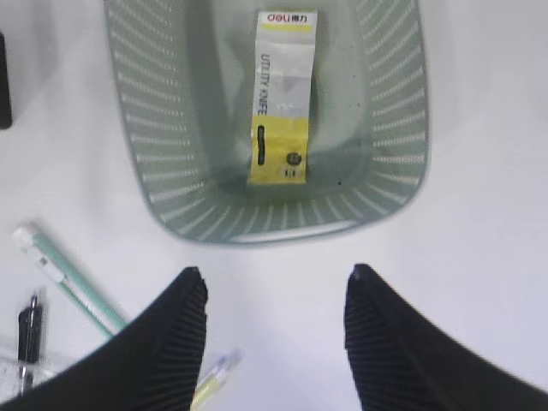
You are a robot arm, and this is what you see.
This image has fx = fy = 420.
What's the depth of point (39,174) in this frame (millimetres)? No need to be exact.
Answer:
313 millimeters.
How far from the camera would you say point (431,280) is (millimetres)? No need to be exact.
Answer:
299 millimeters.
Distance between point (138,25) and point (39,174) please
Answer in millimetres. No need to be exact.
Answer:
144 millimeters.
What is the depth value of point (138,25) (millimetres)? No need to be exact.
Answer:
245 millimeters.
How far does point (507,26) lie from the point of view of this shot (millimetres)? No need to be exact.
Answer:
286 millimeters.
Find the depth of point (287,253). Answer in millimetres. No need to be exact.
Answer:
304 millimeters.
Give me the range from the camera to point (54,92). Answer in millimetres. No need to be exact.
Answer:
310 millimeters.
